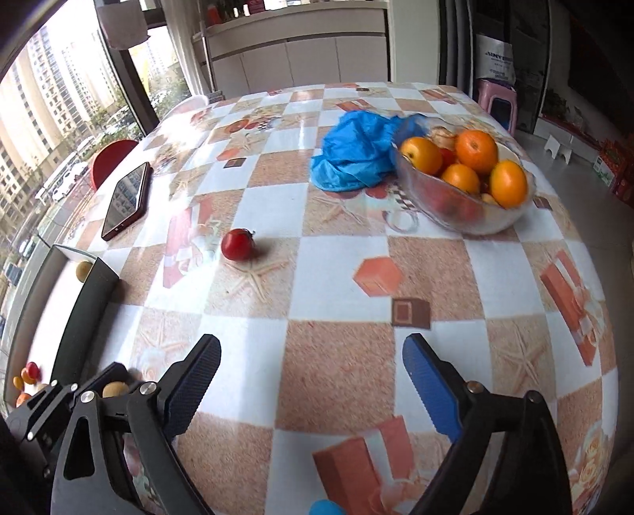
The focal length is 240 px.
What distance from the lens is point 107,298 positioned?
0.585ft

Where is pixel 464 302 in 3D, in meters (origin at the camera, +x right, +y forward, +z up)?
(0.100, 0.136, -0.021)

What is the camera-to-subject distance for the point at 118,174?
1.129 ft

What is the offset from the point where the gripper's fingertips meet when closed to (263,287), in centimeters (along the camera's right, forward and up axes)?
(-3.3, 3.4, 2.5)

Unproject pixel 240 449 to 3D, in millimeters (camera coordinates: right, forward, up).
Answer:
(-40, 107, -101)

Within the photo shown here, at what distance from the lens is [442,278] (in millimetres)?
148

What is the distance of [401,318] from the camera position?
13.8cm

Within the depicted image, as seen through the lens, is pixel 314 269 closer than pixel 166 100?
Yes

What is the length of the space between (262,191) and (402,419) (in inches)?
8.47

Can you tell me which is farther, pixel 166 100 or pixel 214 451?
pixel 166 100

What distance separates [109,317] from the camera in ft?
0.551

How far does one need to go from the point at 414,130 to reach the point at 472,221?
0.101 meters

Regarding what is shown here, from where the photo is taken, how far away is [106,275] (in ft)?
0.574

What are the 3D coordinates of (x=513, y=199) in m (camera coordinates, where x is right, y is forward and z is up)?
(0.150, 0.128, 0.053)

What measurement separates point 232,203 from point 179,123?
41.5cm

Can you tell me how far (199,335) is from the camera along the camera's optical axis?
0.150 metres

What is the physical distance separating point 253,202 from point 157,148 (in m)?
0.343

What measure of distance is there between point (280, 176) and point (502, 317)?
228 mm

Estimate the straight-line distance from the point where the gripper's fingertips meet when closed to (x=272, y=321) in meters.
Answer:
0.032

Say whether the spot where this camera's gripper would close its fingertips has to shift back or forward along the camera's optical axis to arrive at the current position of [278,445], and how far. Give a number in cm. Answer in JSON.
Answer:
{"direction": "back", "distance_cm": 2.2}

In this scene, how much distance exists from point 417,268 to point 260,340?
11.2 centimetres

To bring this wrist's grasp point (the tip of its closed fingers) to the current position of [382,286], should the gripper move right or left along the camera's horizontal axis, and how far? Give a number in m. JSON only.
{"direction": "right", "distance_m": 0.045}

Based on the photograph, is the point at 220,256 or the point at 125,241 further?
the point at 125,241

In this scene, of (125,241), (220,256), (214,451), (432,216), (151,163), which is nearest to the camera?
(214,451)

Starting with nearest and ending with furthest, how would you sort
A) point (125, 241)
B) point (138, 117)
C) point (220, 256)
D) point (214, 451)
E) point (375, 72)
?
point (214, 451), point (220, 256), point (125, 241), point (138, 117), point (375, 72)

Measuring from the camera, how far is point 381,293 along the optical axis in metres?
0.149

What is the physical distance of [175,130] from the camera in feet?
1.326
